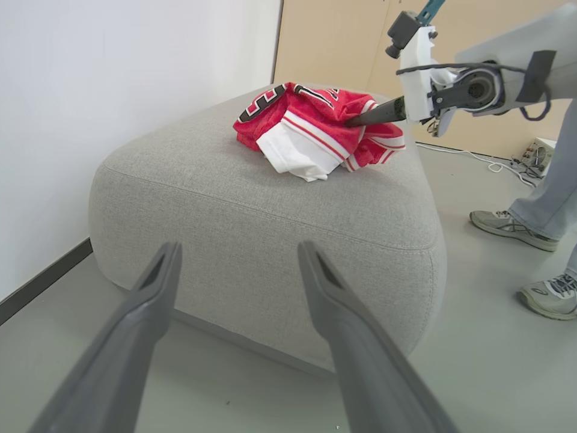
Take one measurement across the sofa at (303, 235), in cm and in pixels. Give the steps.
True span ≈ 49.4 cm
Edge pixels: (102, 163), (444, 287)
Span in pixels = √((444 − 102)² + (287 − 163)²) = 364 px
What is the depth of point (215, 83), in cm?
109.2
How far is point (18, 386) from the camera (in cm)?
44.6
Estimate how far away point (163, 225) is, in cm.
40.2
